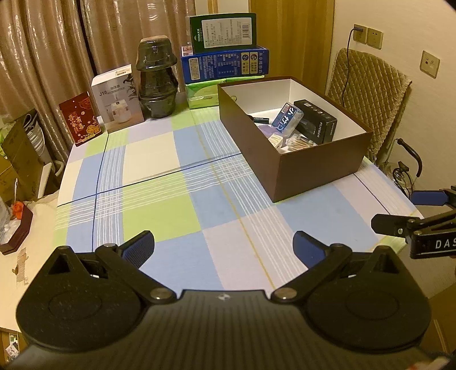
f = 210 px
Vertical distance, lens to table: 13 inches.
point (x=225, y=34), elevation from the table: 10 inches.
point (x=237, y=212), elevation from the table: 0 inches.
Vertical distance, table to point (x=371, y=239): 0 inches.
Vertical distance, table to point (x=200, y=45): 9 inches.
